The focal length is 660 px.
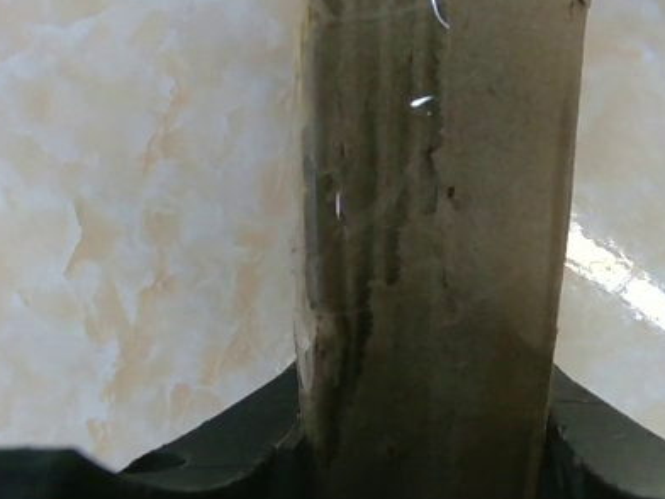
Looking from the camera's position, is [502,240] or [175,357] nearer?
[502,240]

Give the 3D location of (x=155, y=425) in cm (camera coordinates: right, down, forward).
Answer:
(-6.3, 6.3, 24.6)

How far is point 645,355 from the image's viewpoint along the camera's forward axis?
20.4cm

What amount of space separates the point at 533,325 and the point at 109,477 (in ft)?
0.173

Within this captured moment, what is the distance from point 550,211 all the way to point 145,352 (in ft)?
0.629

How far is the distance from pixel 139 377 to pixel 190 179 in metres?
0.074

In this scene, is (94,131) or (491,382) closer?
(491,382)

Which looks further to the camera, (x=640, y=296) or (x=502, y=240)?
(x=640, y=296)

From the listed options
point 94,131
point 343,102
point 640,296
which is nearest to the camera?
point 343,102

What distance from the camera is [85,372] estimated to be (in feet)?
0.811

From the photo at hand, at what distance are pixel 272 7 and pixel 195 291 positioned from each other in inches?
3.75

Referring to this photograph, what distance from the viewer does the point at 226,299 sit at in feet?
0.754

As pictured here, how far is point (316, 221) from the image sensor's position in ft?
0.256

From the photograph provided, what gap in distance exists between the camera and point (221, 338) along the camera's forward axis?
0.233 m

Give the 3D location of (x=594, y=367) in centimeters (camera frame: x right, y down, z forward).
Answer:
(8.6, 3.9, 20.8)

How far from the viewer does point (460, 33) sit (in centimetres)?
7.2

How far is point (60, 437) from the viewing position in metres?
0.255

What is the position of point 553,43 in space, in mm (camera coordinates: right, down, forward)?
(25, -23, 72)

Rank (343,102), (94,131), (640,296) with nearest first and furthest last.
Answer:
(343,102) < (640,296) < (94,131)

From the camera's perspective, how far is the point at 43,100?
0.228 m

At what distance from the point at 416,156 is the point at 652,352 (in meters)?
0.164

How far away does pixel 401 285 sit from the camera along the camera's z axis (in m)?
0.079

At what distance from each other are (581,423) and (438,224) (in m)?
0.034
